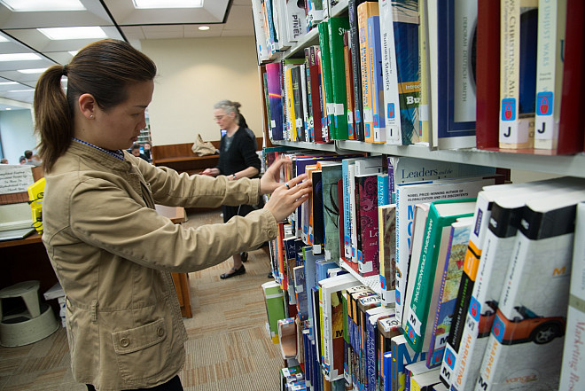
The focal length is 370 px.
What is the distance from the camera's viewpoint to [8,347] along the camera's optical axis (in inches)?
109

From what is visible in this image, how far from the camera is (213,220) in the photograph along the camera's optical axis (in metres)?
5.88

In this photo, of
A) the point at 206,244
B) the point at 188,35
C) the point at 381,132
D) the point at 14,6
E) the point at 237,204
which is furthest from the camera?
the point at 188,35

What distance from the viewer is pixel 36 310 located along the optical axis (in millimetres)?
2881

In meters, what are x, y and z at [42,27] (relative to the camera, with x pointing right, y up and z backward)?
(-3.32, 2.24, -4.93)

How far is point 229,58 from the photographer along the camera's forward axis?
6.62m

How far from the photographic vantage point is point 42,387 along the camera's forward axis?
227 cm

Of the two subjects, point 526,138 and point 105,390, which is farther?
point 105,390

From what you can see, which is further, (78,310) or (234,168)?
(234,168)

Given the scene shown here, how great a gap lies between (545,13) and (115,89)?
3.09 ft

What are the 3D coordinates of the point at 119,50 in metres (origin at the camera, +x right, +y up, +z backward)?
(-0.46, 0.39, -0.99)

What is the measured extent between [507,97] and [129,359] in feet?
3.71

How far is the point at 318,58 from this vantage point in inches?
43.5

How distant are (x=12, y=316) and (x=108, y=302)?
258 centimetres

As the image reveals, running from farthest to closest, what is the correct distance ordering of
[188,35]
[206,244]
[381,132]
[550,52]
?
[188,35] > [206,244] > [381,132] > [550,52]

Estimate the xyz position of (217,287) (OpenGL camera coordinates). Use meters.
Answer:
(-0.72, -0.89, -3.57)

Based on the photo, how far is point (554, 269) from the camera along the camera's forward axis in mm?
456

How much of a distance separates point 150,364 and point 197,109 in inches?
234

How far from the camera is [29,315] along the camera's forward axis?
9.47ft

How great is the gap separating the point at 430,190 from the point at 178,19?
5476mm

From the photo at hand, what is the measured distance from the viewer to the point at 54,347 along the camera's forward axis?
2.73m

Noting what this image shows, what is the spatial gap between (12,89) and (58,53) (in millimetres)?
5471

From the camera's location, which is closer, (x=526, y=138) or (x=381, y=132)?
(x=526, y=138)
